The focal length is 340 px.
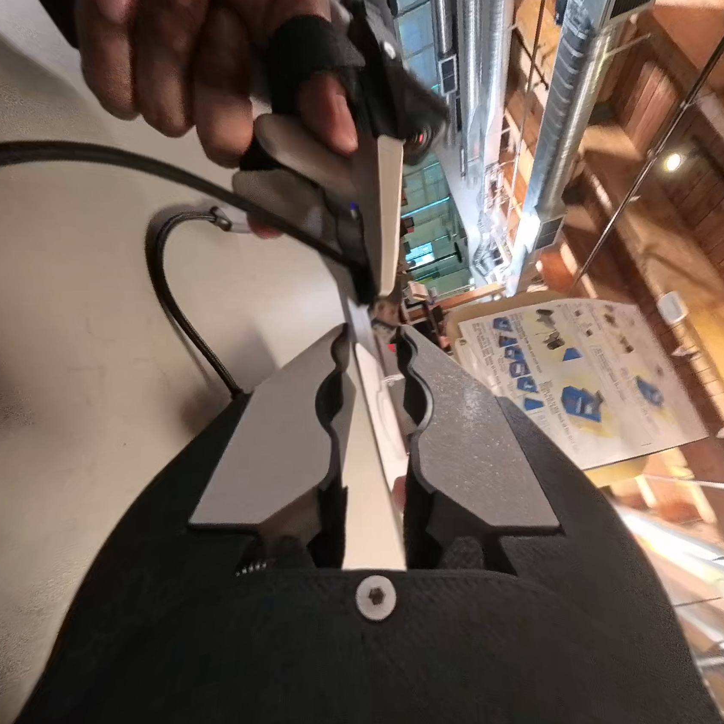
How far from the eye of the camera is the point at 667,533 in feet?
11.79

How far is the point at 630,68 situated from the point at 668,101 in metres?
0.61

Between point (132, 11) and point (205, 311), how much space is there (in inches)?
4.77

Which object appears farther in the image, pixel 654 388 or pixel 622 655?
pixel 654 388

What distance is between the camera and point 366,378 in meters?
0.52

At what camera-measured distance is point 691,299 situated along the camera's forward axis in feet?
9.33

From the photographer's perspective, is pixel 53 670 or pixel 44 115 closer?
pixel 53 670

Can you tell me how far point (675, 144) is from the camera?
2.84 meters

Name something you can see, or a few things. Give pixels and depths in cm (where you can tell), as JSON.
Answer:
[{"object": "black cable", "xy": [144, 164]}, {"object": "printed sheet", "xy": [579, 377], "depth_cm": 54.6}, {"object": "silver plug", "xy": [229, 224], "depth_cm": 24.2}]

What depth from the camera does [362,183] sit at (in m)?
0.14

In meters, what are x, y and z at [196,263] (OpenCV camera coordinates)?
(-0.097, -0.058, 0.207)

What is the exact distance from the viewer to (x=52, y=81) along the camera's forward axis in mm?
150

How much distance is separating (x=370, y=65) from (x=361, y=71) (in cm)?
1.0

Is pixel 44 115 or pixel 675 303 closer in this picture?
pixel 44 115

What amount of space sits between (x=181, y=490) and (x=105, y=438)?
75 millimetres

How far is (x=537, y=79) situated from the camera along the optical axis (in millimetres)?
4496

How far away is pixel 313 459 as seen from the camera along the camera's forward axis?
7.8 centimetres

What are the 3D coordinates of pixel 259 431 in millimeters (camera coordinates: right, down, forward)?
(-25, 17, 85)
